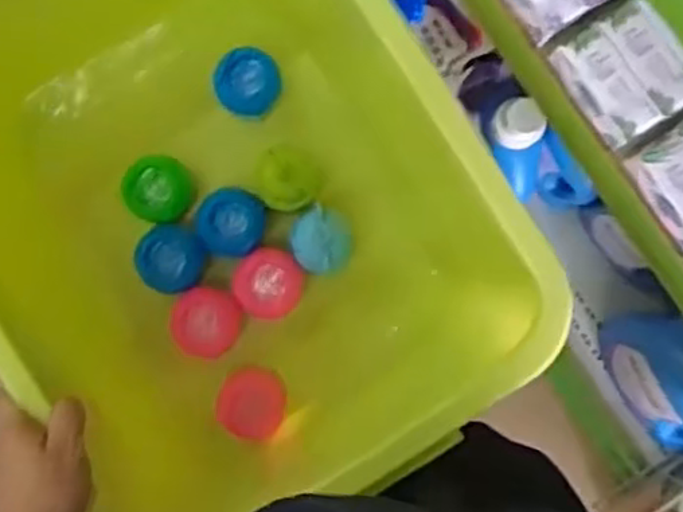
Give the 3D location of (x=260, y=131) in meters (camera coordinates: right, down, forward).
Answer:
(-0.085, -0.131, 0.879)

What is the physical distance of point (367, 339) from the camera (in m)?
0.83

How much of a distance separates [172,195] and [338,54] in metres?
0.22

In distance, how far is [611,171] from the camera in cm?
76.1

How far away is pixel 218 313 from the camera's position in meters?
0.83

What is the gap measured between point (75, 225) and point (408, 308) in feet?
1.09

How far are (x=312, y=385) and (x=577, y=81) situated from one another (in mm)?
372

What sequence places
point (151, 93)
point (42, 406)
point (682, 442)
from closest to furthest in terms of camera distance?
1. point (42, 406)
2. point (151, 93)
3. point (682, 442)

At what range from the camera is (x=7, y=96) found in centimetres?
70.6

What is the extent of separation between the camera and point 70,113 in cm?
76.4

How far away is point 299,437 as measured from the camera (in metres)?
0.80

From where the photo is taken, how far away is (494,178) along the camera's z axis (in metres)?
0.60

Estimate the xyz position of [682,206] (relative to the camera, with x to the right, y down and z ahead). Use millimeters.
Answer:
(279, -41, 709)

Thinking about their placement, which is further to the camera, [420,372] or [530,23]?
[420,372]

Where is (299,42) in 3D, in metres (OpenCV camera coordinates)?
(-0.043, -0.218, 0.855)

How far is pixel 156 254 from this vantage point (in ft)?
2.66

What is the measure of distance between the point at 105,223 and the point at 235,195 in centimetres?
13.3

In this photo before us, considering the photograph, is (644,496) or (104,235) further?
(644,496)

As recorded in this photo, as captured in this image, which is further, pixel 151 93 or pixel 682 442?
pixel 682 442

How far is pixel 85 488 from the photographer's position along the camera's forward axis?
1.821 ft

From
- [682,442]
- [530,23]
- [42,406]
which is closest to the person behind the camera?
[42,406]

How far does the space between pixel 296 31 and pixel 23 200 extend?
0.32 metres

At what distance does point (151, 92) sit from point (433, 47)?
383mm
